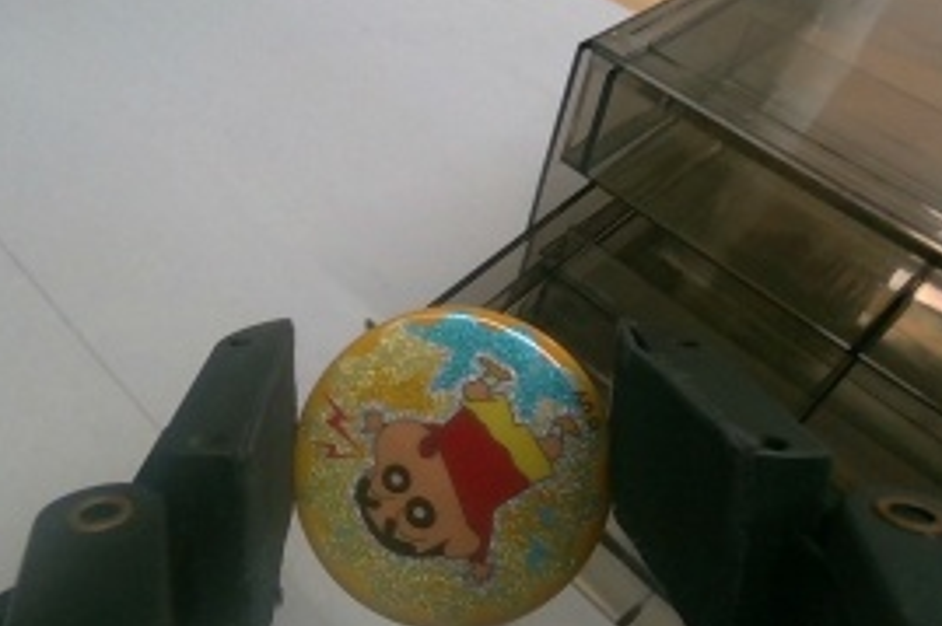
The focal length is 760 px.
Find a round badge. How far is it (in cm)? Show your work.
Position in the image: (453, 494)
Opposite edges: (299, 468), (604, 468)
Size in the image = 604 - 299 = 305 px
True size ≈ 3.5 cm
Depth = focal length · true size / size in the image = 760 · 3.5 / 305 = 8.7 cm
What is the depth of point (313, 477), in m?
0.087
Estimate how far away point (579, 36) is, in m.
0.360
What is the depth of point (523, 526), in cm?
8.4
